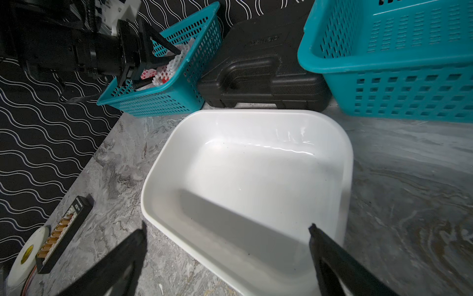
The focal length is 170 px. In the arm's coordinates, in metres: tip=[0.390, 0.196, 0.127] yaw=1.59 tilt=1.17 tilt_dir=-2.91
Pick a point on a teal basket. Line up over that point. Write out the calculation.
Teal basket: pixel (404, 84)
Going straight down, the gripper lands at: (278, 259)
Offset right in the picture ≈ 0.141 m
Offset up in the picture ≈ 0.104 m
Picture right, in the arm's axes = (cos(yaw), sin(yaw)) = (cos(1.59), sin(1.59)) = (-0.019, 1.000)
Picture up, in the arm's axes = (-sin(yaw), cos(yaw)) = (-1.000, -0.019)
Move = offset right · picture right + offset up · picture up = 0.141 · (-0.019, 1.000) + 0.104 · (-1.000, -0.019) = (-0.107, 0.139) m
Target = tip + move = (0.390, 0.196) + (-0.107, 0.139) = (0.283, 0.335) m
Distance to move = √((-0.107)² + 0.139²) = 0.175 m
Lined up to begin with (within 0.02 m)? 0.175 ≥ 0.02, so no
